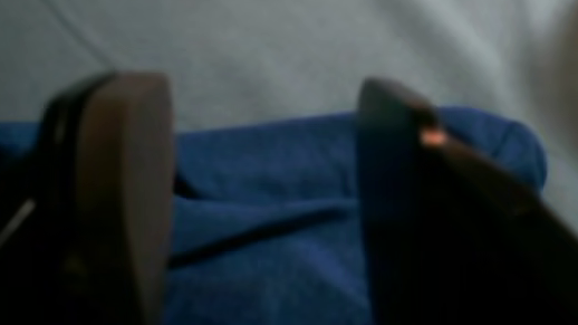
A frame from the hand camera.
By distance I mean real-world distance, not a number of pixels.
- Judging from the image, how far is pixel (x=144, y=48) from pixel (x=224, y=111)? Tell me briefly.
- The distance is about 0.044 meters.
- So how far away from us is pixel (x=269, y=44) in this picture? Tell me briefly.
- I'd say 0.285 meters.
- In terms of distance to the camera, which is greater: pixel (x=422, y=128) or pixel (x=144, y=48)? Tell me briefly.
- Pixel (x=144, y=48), it's more distant.
- Can you estimate how far pixel (x=519, y=10) is from pixel (x=281, y=54)? Tell me briefly.
- Estimated: 0.148 meters.
